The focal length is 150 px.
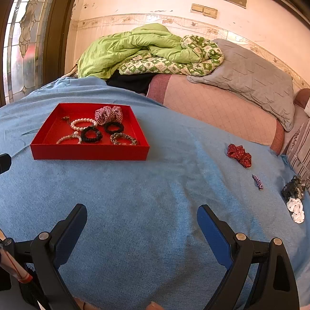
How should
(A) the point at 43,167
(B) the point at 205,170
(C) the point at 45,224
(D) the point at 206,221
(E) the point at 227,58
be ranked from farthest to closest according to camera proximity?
(E) the point at 227,58, (B) the point at 205,170, (A) the point at 43,167, (C) the point at 45,224, (D) the point at 206,221

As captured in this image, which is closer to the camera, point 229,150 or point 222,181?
point 222,181

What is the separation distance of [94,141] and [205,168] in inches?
10.30

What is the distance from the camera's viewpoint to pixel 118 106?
0.443m

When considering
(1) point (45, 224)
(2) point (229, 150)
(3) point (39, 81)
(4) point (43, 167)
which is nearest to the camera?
(1) point (45, 224)

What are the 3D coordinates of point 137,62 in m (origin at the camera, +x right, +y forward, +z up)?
(-0.085, 0.672, 0.503)

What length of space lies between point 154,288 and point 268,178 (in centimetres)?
46.4

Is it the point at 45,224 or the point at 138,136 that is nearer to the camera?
the point at 45,224

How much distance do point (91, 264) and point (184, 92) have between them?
71.7cm

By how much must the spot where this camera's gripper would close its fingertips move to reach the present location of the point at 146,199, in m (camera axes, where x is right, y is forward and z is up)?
(-0.002, 0.093, -0.025)

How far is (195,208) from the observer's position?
0.728ft

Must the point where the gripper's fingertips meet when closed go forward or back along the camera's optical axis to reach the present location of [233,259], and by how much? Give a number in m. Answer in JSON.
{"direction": "back", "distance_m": 0.072}

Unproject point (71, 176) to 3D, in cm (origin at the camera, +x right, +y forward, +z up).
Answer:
(-13.9, 21.4, -3.5)

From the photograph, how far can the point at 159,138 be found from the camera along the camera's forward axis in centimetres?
39.7

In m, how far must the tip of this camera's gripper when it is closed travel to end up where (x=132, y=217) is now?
0.076

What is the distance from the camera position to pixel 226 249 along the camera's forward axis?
0.203ft

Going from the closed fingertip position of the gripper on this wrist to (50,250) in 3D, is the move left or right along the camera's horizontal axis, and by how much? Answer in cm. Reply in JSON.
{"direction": "left", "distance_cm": 4.3}

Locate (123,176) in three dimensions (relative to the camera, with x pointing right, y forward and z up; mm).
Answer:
(-54, 248, -38)

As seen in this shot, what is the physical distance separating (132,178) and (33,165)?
0.192 meters

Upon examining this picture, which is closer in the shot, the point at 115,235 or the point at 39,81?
the point at 115,235

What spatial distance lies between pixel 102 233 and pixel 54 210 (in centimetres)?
8.0

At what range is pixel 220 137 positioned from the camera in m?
0.529

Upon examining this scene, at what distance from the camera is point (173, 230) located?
0.182 meters

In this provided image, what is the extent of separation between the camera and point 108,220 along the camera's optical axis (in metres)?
0.174

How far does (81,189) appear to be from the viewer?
20.1 centimetres

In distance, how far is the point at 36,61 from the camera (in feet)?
2.123

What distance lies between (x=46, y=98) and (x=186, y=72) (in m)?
0.652
